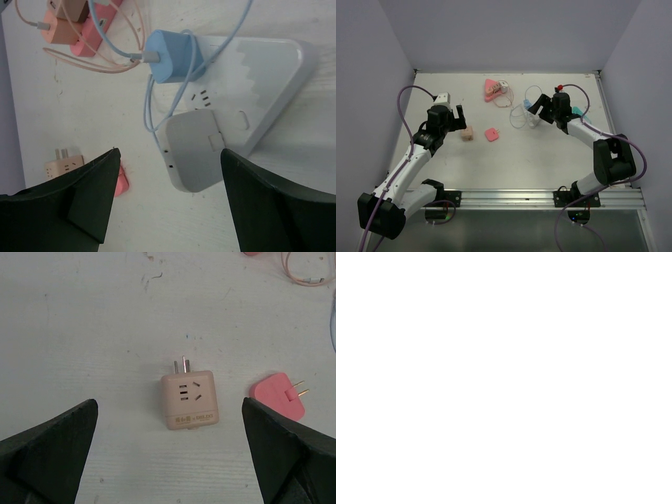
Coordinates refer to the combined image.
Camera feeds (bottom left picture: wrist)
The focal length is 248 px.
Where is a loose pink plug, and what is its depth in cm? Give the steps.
Location: (280, 395)
Opposite edges: (259, 380), (303, 405)
Size in the image = sqrt((303 - 259)^2 + (405 - 380)^2) = 51 px
Real size ≈ 6.7 cm
Depth = focal length * real size / size in the image = 248 * 6.7 / 51 = 32.6 cm
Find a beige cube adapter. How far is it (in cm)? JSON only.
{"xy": [190, 400], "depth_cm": 25.4}
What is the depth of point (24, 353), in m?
0.290
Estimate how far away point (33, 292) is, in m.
0.303
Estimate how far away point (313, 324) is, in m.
0.356
